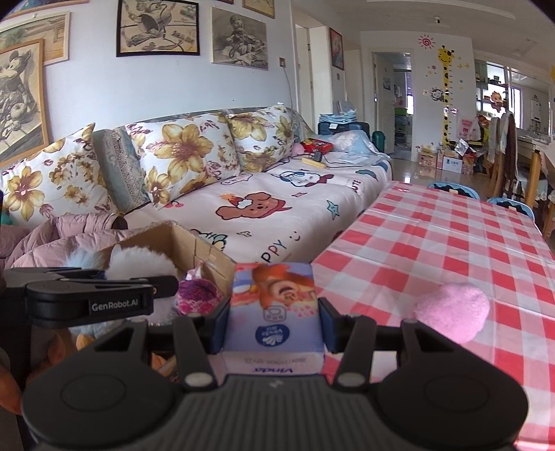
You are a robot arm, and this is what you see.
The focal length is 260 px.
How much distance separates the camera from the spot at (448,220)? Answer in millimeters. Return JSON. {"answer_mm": 569}
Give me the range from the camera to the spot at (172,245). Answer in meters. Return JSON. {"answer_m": 0.428}
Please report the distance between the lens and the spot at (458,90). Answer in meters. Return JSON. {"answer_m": 2.649}
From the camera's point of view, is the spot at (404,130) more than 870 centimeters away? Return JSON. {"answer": false}
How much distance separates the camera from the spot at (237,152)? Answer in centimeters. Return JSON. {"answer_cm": 131.9}
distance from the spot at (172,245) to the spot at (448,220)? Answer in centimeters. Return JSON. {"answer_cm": 64.9}
